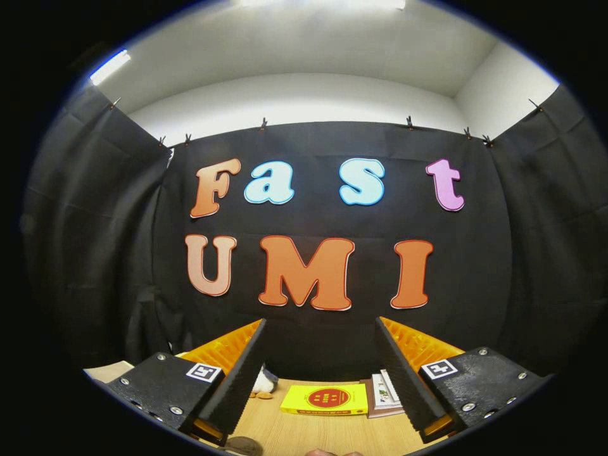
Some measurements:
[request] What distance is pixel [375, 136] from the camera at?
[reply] 82cm
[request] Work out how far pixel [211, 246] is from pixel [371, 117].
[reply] 115cm
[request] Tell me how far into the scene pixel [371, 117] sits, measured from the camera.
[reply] 98cm
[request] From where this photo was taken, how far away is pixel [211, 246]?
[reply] 89cm
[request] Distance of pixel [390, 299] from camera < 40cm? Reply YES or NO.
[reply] NO
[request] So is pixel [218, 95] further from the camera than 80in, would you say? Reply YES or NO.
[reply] NO
